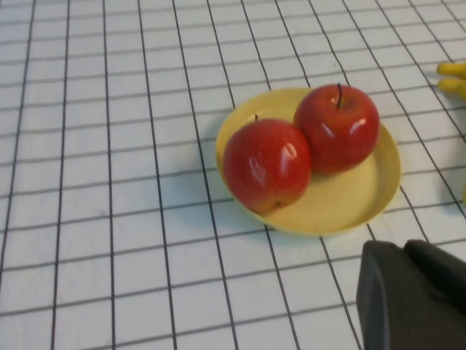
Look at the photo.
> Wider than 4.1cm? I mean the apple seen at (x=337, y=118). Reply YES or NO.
YES
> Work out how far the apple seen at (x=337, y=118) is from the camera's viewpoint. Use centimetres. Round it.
39cm
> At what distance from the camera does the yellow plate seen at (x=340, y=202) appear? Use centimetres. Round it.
43cm
